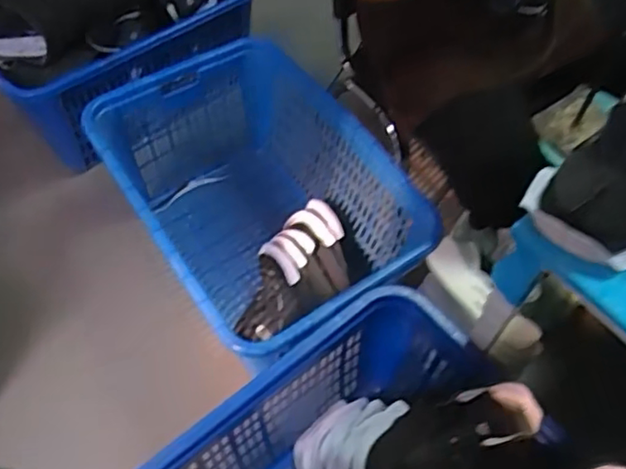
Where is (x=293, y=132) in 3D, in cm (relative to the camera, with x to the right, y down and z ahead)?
(-5.4, -28.7, 172.2)

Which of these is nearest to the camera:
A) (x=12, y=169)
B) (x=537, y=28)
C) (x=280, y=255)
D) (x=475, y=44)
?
(x=537, y=28)

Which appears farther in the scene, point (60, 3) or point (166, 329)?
point (166, 329)

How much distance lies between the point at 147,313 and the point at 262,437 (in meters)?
0.591

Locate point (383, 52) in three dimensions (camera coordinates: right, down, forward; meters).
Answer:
(0.173, -0.446, 1.479)

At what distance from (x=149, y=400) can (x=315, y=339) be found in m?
0.661

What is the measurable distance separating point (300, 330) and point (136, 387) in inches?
25.82

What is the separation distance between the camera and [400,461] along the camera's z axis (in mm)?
960

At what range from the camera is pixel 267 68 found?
1575mm

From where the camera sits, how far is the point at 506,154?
1324 mm

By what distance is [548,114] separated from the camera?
1364 mm

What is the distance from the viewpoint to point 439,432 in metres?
0.967

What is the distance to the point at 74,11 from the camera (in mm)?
1472

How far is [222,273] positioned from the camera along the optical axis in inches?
63.69

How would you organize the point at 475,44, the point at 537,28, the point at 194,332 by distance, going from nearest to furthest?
the point at 537,28 < the point at 475,44 < the point at 194,332

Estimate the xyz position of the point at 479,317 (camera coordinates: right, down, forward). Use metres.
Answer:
(0.287, 0.141, 1.065)

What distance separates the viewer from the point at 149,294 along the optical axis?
1.700 m

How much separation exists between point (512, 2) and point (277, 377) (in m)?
0.840

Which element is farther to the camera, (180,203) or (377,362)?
(180,203)

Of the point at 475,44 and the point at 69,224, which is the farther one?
the point at 69,224

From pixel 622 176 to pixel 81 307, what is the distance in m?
1.428

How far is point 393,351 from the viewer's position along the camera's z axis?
1410 mm

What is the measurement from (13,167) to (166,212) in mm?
611
